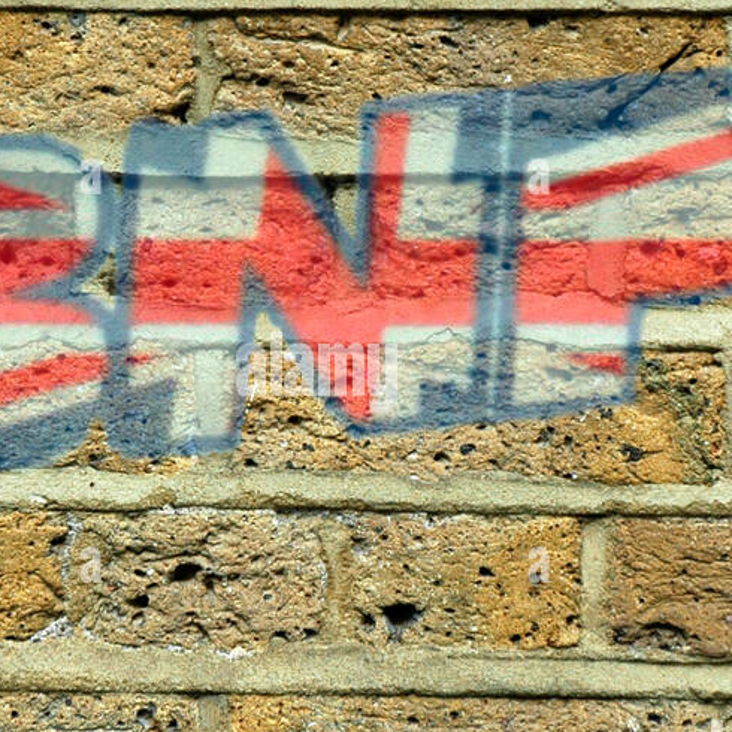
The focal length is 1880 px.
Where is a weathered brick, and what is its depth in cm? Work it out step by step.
Location: (432, 59)
Opposite edges: (226, 75), (726, 39)
Size in pixels = sqrt((726 - 226)^2 + (75 - 39)^2) = 501 px
Actual size ≈ 21.5 cm
Distance = focal length * actual size / size in pixels = 1880 * 21.5 / 501 = 80.7 cm
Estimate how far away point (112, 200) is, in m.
0.809
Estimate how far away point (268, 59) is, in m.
0.804
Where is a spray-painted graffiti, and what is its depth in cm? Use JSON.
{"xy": [289, 272], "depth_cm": 80.8}
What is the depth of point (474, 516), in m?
0.815
